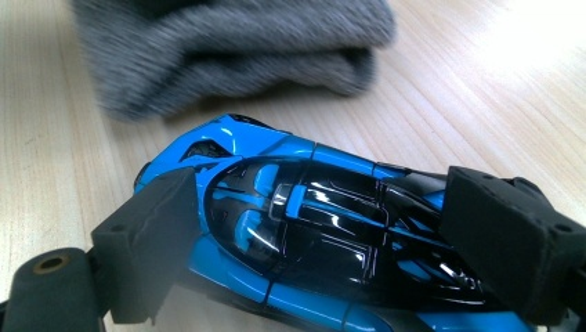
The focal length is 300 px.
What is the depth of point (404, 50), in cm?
18.8
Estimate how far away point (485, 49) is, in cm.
19.4
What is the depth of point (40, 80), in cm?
15.8
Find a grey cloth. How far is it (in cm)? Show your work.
Position in the image: (228, 53)
Edges: (87, 60), (373, 60)
Apparent span = 373 - 87 = 286 px
Physical span ≈ 13.5 cm
Depth = focal length · physical span / apparent span = 300 · 13.5 / 286 = 14.2 cm
